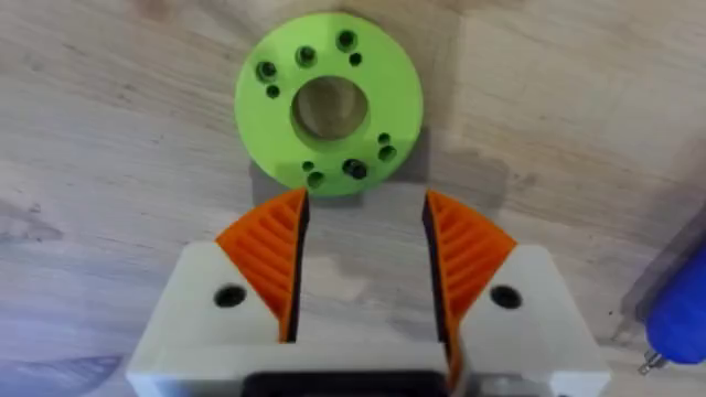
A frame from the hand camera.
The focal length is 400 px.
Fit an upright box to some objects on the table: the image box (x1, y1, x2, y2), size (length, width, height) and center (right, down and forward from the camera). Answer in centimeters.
1. green ring disc: [235, 13, 422, 196], [8.7, 8.5, 2.1], [-1.2, -4.6, 20.2] cm

